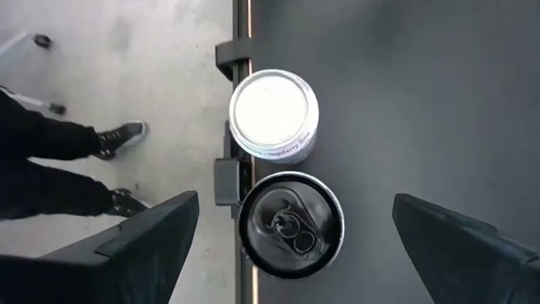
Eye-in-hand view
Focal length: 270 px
- open gripper how much for the can near <274, 105> in inches? Round it. Return JSON.
- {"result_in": 2}
- What depth does the camera see the can near <274, 105> at in inches? Round it. Return JSON.
- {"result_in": 7}
